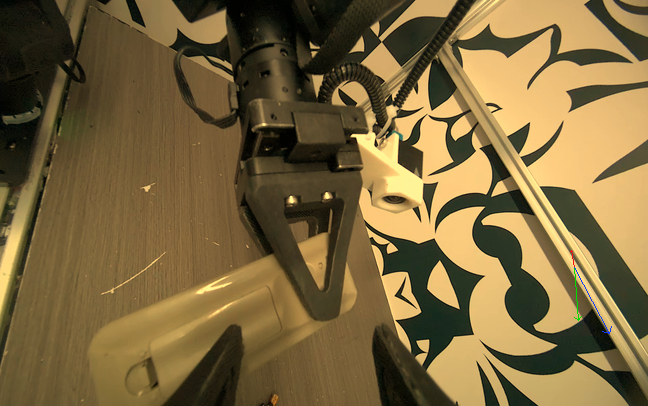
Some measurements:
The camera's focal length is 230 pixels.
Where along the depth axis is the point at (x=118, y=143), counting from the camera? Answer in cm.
About 34.2 cm

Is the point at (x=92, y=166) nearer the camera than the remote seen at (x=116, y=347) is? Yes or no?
No

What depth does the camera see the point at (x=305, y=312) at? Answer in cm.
About 12.6 cm

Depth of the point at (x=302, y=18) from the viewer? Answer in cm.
About 13.7 cm

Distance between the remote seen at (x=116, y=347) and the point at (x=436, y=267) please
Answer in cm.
About 69.6 cm

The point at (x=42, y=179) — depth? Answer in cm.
About 27.5 cm

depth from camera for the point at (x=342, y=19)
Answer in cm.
About 12.3 cm

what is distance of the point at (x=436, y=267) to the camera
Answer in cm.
About 62.7 cm

